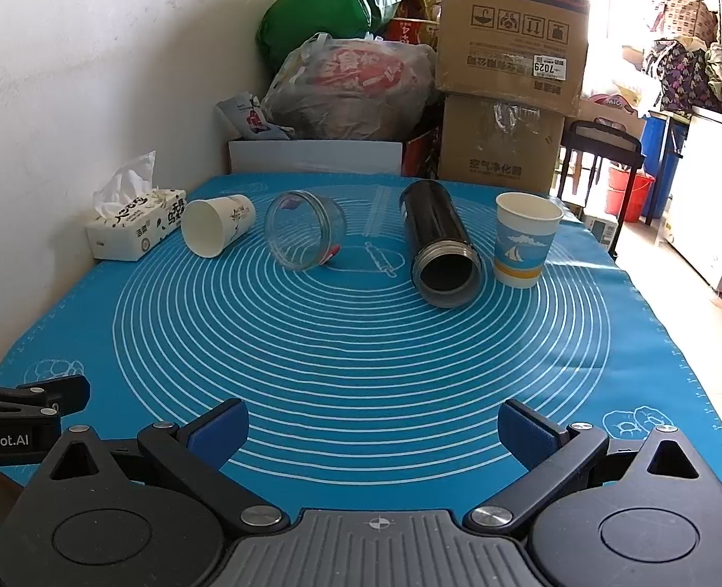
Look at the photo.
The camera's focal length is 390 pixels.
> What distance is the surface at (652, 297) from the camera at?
Roughly 1289 mm.
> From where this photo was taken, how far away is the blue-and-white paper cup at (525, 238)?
It's roughly 341 mm from the lens.
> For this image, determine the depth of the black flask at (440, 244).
The depth is 320 mm.
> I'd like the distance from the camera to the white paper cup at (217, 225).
405 mm from the camera.
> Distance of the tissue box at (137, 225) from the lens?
It's about 411 mm away.
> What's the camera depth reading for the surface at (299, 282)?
About 382 mm.
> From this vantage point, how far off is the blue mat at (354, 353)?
293 mm from the camera.
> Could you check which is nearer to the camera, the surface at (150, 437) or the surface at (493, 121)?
Pretty sure it's the surface at (150, 437).
